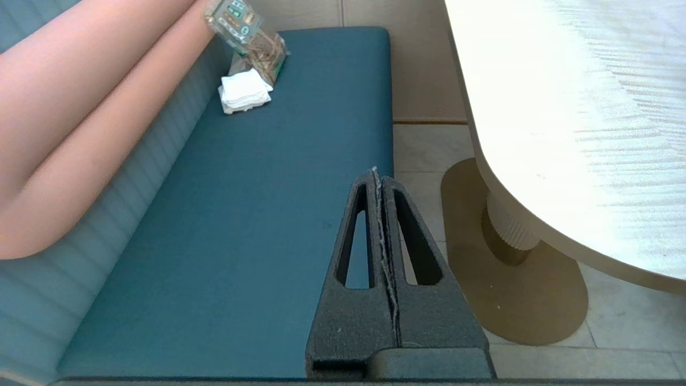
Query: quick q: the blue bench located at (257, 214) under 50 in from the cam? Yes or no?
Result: Yes.
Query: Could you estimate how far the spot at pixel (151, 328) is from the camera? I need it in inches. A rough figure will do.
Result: 23
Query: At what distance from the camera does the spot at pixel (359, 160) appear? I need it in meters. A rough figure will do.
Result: 0.82
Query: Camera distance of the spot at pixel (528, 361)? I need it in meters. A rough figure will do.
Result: 0.94
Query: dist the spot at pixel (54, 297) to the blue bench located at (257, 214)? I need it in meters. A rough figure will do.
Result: 0.37
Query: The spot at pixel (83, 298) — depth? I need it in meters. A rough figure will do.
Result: 0.63
